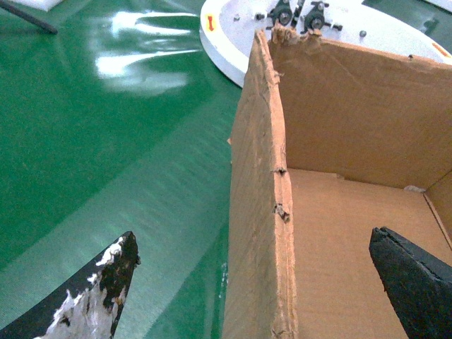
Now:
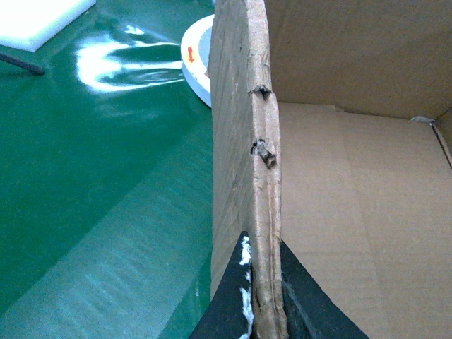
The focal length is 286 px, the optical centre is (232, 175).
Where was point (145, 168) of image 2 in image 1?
[159, 133]
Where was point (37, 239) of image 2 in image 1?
[43, 195]
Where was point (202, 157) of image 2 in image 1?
[219, 127]
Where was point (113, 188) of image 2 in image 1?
[125, 150]
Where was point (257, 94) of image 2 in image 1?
moved
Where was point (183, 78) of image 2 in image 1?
[201, 48]
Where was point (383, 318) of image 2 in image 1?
hidden
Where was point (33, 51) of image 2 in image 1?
[46, 10]
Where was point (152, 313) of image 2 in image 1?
[162, 280]
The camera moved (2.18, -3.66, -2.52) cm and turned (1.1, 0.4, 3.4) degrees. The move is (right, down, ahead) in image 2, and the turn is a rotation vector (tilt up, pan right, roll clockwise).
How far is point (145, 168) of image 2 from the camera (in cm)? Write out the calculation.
Same point in image 1: (159, 133)
Lens distortion: small
Corrected for the turn = (159, 133) rotated by (-1.1, -0.4, -3.4) degrees = (155, 143)
Shift in y = 143 − 168 = -25 px
Pixels from centre = 143 − 175 = -32 px
Depth = (focal length × move down − pixels from centre × move ahead) / shift = (286 × (-3.66) − (-32) × (-2.52)) / (-25) = (-1046.76 − 80.64) / (-25) = -1127.4 / (-25) = 45.1 cm
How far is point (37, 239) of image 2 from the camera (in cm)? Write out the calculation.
Same point in image 1: (43, 195)
Lens distortion: small
Corrected for the turn = (43, 195) rotated by (-1.1, -0.4, -3.4) degrees = (41, 212)
Shift in y = 212 − 239 = -27 px
Pixels from centre = 212 − 175 = 37 px
Depth = (focal length × move down − pixels from centre × move ahead) / shift = (286 × (-3.66) − 37 × (-2.52)) / (-27) = (-1046.76 − (-93.24)) / (-27) = -953.52 / (-27) = 35.3 cm
